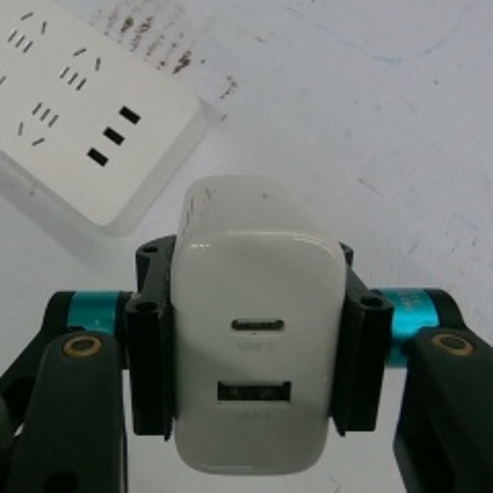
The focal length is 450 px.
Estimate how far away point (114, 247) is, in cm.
25.8
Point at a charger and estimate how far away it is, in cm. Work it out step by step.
Pixel: (257, 261)
Opposite edges: (175, 325), (337, 325)
Size in the image = 337 - 175 = 162 px
Real size ≈ 2.9 cm
Distance from the camera = focal length · real size / size in the image = 450 · 2.9 / 162 = 8.1 cm
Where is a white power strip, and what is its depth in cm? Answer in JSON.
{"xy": [97, 124], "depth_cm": 23.9}
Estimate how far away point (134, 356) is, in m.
0.078
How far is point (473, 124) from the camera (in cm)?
23.7
